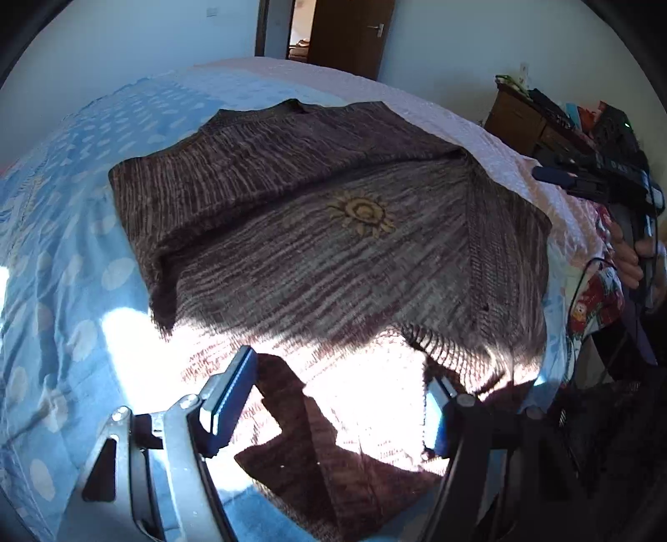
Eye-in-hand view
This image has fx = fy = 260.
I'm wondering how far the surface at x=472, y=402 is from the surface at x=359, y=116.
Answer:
That's roughly 37.4 centimetres.
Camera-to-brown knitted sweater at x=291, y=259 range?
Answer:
It's 15.4 centimetres away.
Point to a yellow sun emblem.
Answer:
x=362, y=214
